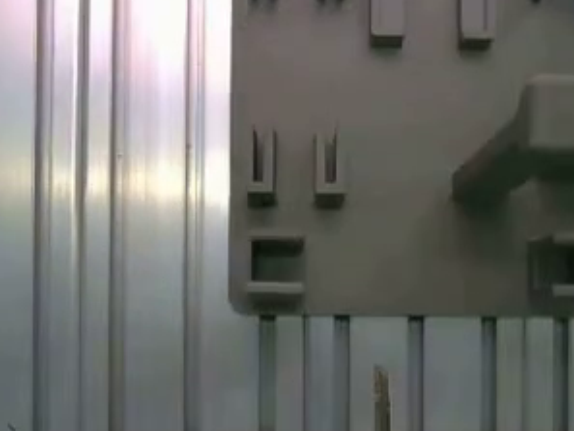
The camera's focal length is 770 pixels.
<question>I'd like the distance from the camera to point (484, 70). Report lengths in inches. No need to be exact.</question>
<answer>16 inches.</answer>
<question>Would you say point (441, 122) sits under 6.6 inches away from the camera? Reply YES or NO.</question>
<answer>NO.</answer>
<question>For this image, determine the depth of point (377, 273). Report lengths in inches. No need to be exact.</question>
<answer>16 inches.</answer>
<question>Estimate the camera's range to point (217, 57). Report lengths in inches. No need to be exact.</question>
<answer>17 inches.</answer>
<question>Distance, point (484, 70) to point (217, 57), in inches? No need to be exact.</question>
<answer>6 inches.</answer>
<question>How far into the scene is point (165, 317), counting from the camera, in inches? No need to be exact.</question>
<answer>16 inches.</answer>
